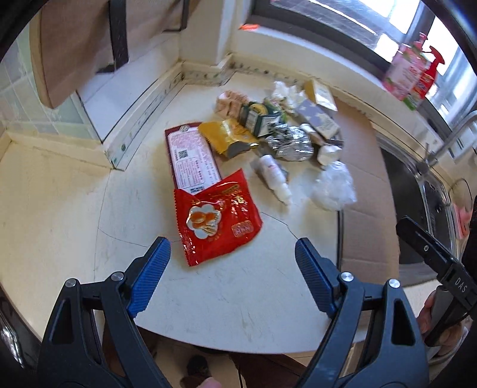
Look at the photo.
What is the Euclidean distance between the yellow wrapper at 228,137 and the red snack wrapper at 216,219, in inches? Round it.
About 4 inches.
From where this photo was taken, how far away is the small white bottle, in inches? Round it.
About 9 inches.
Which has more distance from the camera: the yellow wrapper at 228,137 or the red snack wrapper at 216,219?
The yellow wrapper.
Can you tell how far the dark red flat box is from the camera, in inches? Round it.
About 9 inches.
